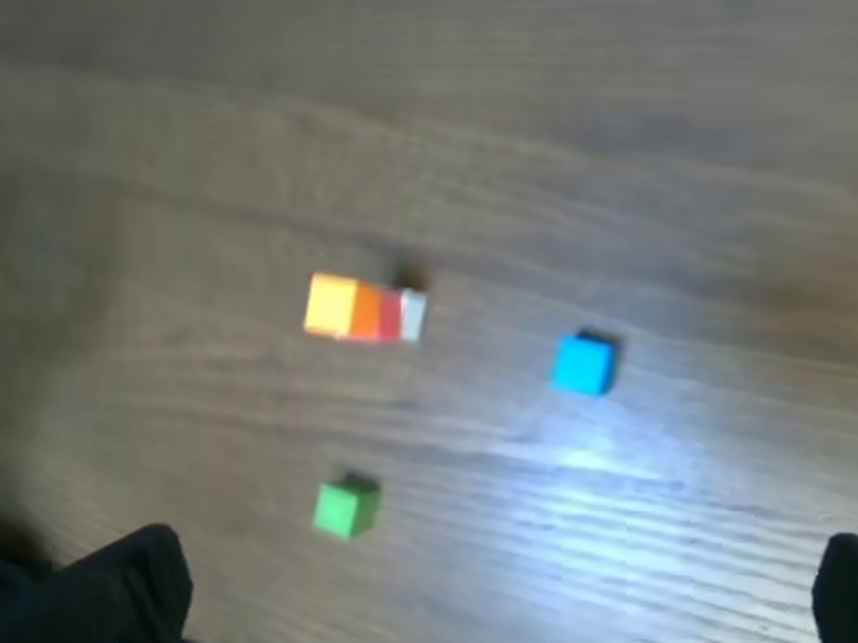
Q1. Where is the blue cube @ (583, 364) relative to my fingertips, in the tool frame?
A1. The TCP reaches the blue cube @ (583, 364) after a tool-frame translation of 1.6 inches to the right, 3.3 inches down and 8.7 inches forward.

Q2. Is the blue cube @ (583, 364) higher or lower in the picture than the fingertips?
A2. In the picture, the blue cube @ (583, 364) appears higher than the fingertips.

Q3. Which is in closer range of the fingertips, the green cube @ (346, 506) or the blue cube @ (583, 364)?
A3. Closer one's the blue cube.

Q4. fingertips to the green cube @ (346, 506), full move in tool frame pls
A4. It's 3.6 inches to the left, 7.0 inches down and 8.7 inches forward.

